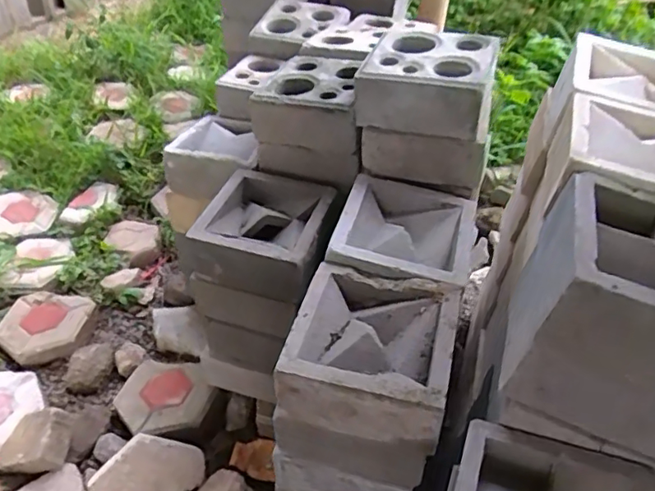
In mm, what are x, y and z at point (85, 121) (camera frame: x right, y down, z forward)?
(-813, -415, 1863)

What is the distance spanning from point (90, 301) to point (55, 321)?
8.9cm

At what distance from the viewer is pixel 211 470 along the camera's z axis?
1.048m

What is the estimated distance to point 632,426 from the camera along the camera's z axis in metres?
0.600

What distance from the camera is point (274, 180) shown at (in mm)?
1004

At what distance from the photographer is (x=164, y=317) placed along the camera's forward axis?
1300 mm

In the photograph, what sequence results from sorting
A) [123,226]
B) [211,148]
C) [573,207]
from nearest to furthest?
[573,207] < [211,148] < [123,226]

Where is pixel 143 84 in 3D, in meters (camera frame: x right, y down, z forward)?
(-0.657, -0.574, 1.983)

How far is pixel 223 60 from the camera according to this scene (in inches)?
81.76

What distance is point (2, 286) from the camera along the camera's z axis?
53.37 inches

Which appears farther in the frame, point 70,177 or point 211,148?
point 70,177

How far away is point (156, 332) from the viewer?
50.20 inches

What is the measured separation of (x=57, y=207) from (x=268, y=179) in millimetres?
900

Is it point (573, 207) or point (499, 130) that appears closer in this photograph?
point (573, 207)

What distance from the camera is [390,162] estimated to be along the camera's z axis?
93.7 centimetres

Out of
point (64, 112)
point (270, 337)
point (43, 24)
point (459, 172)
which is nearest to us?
point (459, 172)

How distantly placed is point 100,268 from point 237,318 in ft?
1.985

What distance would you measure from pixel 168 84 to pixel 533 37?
1.420 meters

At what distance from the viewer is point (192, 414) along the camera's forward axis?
3.620 feet

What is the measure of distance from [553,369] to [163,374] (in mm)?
846

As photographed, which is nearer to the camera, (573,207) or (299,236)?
(573,207)

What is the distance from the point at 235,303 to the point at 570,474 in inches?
22.88

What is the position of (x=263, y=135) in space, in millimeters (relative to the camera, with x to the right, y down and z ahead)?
(-120, -205, 1036)
